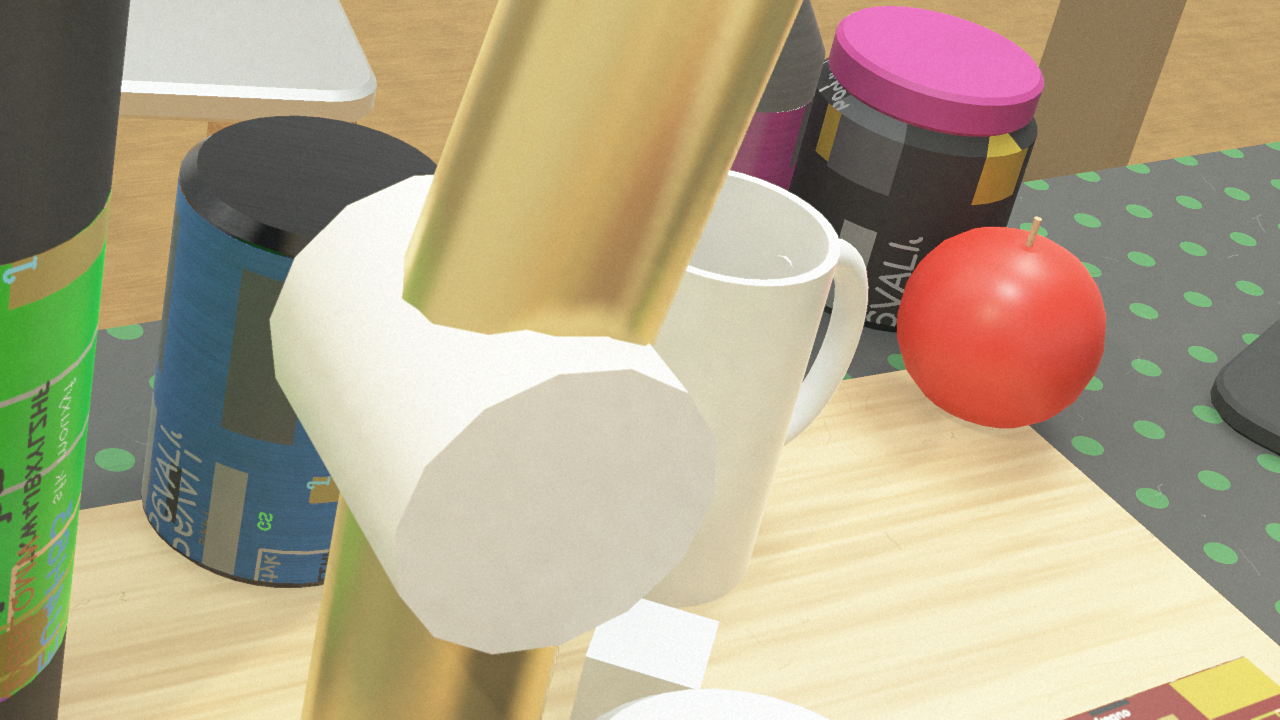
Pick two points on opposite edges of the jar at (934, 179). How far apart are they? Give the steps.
Actual span ≈ 7.7 cm
Opposite edges: (803, 136), (1012, 205)
Apparent span = sqrt((1012 - 803)^2 + (205 - 136)^2) = 220 px
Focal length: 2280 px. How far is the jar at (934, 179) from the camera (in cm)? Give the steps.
Distance = focal length * actual span / apparent span = 2280 * 7.7 / 220 = 79.8 cm
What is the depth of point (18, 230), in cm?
43.6
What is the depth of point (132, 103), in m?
1.621
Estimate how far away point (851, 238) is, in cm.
79.4
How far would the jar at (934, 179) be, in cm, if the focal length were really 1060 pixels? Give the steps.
Distance = focal length * actual span / apparent span = 1060 * 7.7 / 220 = 37.1 cm
